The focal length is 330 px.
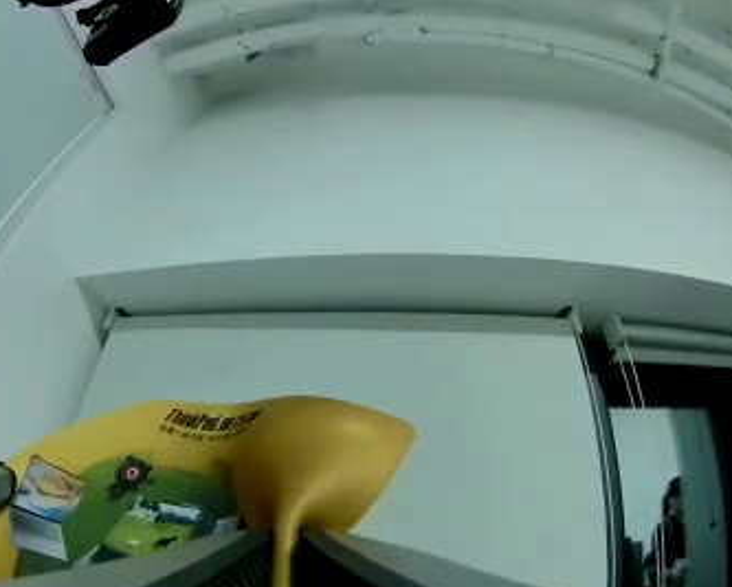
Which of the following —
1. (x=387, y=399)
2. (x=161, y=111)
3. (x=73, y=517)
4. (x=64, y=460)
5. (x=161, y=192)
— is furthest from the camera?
(x=161, y=111)

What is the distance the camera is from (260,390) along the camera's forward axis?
26.25 inches

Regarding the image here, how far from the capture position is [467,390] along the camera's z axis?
667 mm

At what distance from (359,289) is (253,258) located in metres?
0.25

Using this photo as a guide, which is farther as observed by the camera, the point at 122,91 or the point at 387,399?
the point at 122,91

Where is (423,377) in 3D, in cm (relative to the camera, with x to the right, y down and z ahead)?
(12.3, 17.0, 68.5)

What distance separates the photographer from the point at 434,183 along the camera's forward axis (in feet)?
2.85

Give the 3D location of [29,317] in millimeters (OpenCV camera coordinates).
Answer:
(-802, 12, 553)

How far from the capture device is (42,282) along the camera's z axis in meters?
0.60

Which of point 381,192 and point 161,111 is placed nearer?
point 381,192

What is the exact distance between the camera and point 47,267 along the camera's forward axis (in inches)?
24.46

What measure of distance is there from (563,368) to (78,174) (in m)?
1.35

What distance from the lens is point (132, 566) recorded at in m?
0.05

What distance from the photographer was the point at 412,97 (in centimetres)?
126.8

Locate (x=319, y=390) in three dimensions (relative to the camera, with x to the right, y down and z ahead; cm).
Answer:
(-9.3, 20.1, 66.8)

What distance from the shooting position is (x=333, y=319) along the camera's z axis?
78.2 centimetres

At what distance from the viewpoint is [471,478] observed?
0.56 meters

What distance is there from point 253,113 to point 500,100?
0.97 meters

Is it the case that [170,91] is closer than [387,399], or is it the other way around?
[387,399]

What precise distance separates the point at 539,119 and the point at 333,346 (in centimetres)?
111.0

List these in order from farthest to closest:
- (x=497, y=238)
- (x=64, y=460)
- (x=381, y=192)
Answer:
(x=381, y=192) → (x=497, y=238) → (x=64, y=460)

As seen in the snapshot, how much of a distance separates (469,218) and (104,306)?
1.02 meters

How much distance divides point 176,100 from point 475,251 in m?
1.37
